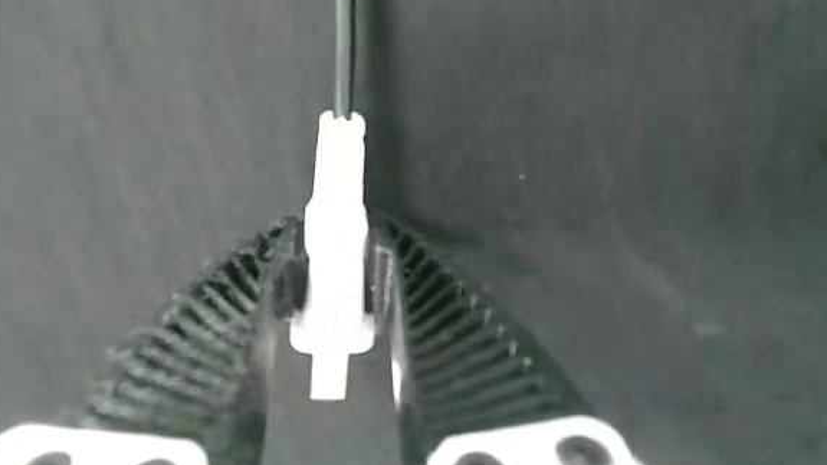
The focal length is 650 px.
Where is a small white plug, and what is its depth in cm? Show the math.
Position in the image: (331, 330)
Endpoints: (332, 114), (332, 399)
Size in pixels = 399 - 114 = 285 px
Actual size ≈ 5.3 cm
Depth = focal length × actual size / size in pixels = 650 × 5.3 / 285 = 12.1 cm
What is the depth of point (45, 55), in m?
0.113
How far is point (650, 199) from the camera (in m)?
0.111
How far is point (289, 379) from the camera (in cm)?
13.3
